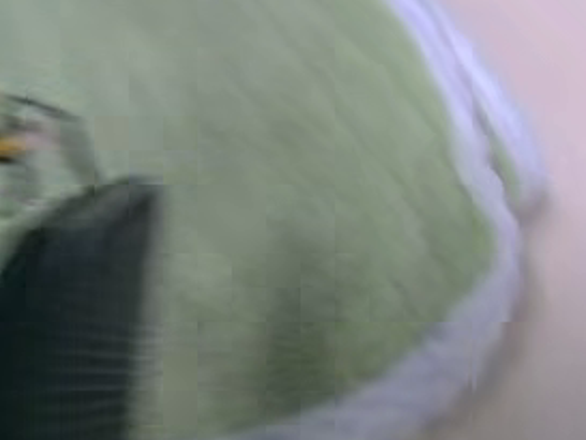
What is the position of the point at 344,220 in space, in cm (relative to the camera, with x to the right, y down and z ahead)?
(1.0, 0.0, 17.1)

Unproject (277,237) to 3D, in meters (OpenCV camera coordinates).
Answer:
(-0.003, 0.003, 0.169)

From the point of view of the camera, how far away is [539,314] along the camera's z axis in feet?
0.53

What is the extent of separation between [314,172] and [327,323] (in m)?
0.04

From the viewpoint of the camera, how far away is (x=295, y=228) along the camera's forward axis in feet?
0.56

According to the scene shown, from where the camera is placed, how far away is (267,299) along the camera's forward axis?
16.0cm

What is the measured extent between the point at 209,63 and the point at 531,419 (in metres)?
0.11

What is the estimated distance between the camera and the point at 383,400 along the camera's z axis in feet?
0.49

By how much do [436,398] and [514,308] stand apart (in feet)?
0.08

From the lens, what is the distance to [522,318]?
0.16m

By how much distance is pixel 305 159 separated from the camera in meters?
0.18

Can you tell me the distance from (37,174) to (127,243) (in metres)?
0.10

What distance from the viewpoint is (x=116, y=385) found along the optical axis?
84 mm

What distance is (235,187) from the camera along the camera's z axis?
17.9 centimetres

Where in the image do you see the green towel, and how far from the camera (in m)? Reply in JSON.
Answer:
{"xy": [228, 192], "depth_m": 0.178}
